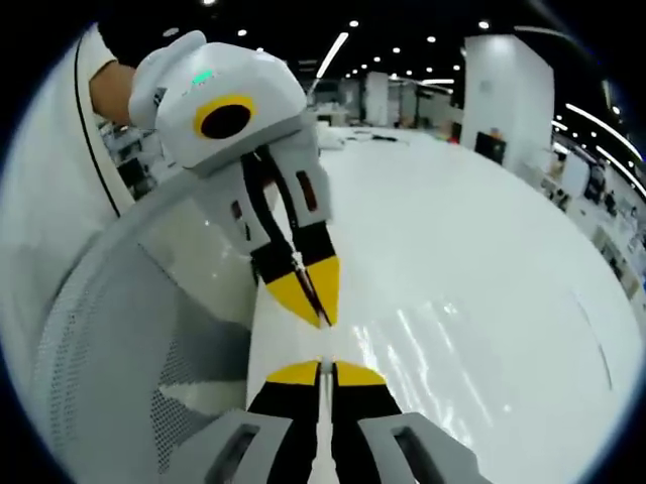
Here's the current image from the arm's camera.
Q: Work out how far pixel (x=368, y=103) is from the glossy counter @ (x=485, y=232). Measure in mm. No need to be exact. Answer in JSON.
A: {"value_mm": 5073}
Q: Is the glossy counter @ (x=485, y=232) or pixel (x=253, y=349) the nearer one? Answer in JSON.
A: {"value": "pixel (x=253, y=349)"}
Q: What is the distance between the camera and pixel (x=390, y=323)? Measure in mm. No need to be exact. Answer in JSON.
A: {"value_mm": 221}
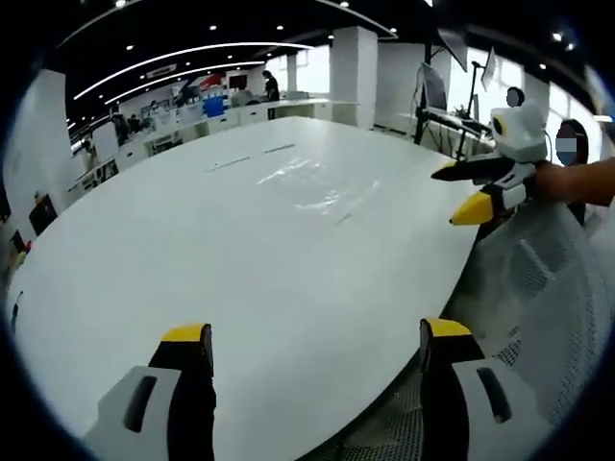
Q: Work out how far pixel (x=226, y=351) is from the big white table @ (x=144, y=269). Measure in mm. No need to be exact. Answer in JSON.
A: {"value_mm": 191}
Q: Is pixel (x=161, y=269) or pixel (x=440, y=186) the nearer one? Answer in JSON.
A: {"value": "pixel (x=161, y=269)"}
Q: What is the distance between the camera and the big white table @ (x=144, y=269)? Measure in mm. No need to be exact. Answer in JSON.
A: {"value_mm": 222}
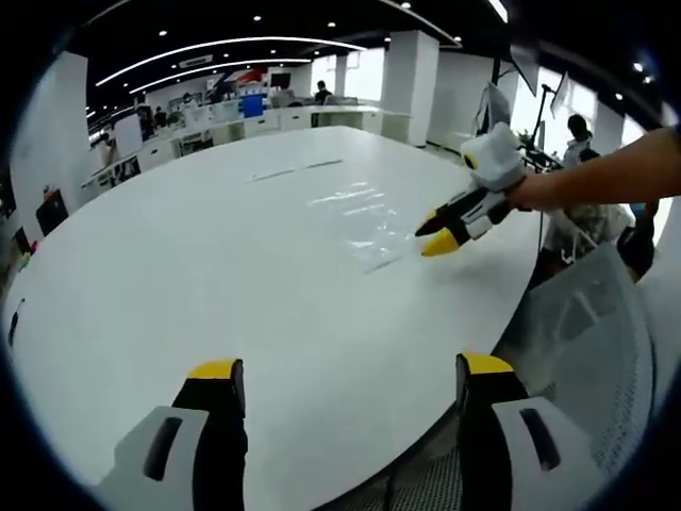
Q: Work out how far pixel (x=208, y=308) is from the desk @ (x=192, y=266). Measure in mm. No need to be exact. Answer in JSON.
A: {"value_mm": 90}
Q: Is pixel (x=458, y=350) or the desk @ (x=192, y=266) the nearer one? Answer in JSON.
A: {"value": "pixel (x=458, y=350)"}
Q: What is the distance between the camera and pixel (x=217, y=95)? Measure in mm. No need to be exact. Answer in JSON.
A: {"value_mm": 3798}
